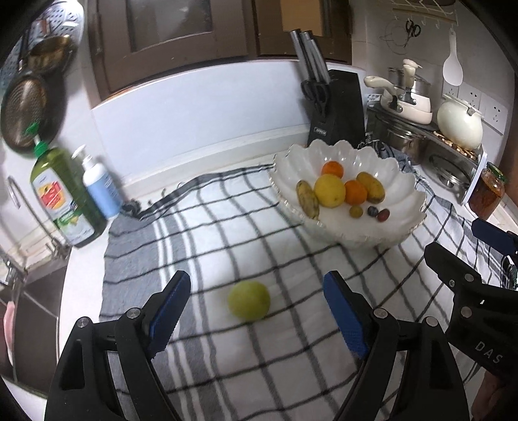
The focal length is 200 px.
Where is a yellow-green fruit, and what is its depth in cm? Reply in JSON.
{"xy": [249, 297], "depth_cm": 20.0}
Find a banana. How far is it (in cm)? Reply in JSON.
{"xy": [308, 200], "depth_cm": 31.6}
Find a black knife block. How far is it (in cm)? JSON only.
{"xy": [342, 121], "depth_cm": 40.6}
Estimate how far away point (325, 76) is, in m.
0.321
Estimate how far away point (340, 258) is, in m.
0.271
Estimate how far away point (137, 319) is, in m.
0.065
